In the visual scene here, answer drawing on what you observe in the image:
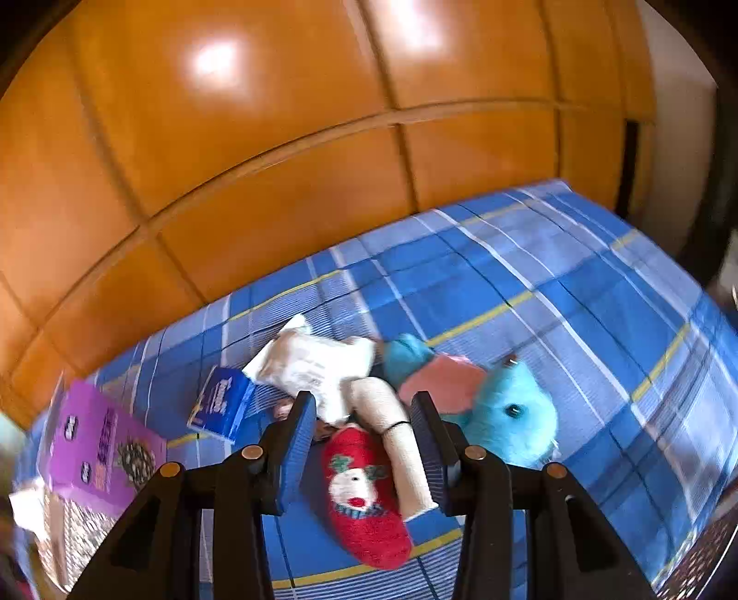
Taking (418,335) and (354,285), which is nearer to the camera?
(418,335)

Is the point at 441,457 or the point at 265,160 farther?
the point at 265,160

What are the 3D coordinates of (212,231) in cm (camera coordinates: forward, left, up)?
(35.6, 21.9, 13.2)

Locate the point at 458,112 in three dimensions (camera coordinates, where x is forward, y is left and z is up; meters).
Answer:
(0.339, -0.152, 0.332)

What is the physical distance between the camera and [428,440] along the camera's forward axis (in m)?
0.09

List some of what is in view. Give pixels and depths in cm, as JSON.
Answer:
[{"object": "red sock", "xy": [365, 503], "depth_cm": 15.9}, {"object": "bed", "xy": [576, 286], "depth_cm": 25.9}, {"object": "cream sock", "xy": [397, 443], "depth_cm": 17.0}]

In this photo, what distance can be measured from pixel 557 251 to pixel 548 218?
89mm

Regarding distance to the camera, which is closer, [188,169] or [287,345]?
[287,345]

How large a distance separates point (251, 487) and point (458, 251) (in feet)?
1.14

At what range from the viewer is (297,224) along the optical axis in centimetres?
40.0

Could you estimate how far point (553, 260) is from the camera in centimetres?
29.3

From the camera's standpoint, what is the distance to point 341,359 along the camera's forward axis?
232 millimetres

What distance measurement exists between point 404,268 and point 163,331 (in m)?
0.40

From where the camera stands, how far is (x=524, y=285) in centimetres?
28.1

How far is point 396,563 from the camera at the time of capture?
135 millimetres

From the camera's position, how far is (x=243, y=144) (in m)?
0.29

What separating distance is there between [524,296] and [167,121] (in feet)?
1.59

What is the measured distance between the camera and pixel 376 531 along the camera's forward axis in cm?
14.8
